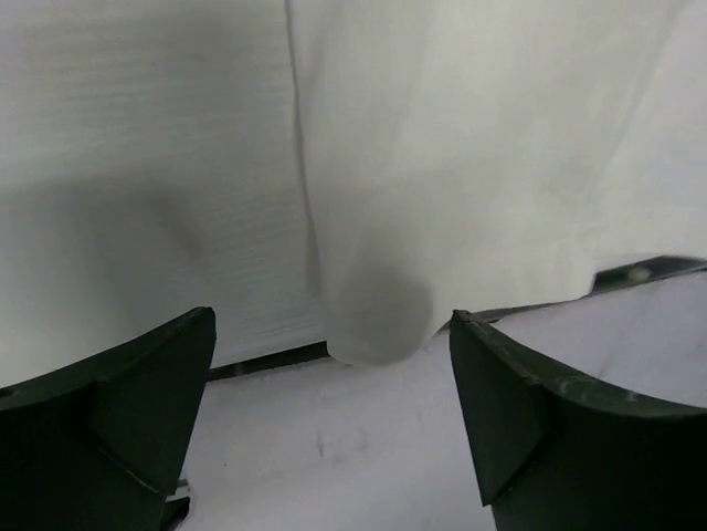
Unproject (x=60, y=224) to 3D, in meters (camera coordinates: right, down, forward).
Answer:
(-0.084, -0.013, 0.126)

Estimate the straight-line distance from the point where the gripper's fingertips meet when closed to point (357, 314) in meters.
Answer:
0.037

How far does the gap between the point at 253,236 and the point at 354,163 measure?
0.042 meters

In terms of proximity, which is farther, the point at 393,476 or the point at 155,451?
the point at 393,476

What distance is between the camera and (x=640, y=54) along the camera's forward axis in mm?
144

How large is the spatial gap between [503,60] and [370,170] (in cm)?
5.2

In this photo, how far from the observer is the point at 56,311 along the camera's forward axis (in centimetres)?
14.4

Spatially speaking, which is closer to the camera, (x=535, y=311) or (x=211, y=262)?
(x=211, y=262)

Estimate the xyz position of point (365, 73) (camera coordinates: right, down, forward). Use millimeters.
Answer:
(6, -56, 124)

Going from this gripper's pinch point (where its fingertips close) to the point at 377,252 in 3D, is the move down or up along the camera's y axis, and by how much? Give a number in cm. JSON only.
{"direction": "up", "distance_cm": 2.3}

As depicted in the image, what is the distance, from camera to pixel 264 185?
0.448 feet

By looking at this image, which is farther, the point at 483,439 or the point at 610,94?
the point at 610,94

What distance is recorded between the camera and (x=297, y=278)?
0.537 feet

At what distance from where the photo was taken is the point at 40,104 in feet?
0.349

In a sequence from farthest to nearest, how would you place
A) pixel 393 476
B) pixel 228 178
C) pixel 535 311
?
pixel 393 476 → pixel 535 311 → pixel 228 178

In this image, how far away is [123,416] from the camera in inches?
3.57

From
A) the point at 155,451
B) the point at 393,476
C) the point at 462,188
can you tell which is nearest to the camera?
the point at 155,451

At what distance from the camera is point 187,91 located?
114mm

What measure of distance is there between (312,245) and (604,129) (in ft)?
0.383

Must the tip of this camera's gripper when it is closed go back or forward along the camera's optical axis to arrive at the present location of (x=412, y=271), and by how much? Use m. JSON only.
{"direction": "forward", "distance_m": 0.029}

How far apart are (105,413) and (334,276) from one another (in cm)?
9.8

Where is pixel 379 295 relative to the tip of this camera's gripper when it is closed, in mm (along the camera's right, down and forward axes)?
(20, -6, 32)

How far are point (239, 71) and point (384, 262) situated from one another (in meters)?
0.087

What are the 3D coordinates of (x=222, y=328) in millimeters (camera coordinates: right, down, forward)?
(-48, 23, 169)

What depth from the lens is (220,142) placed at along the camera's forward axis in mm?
125

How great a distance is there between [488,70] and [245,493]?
245 millimetres

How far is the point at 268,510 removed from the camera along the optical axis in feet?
0.887
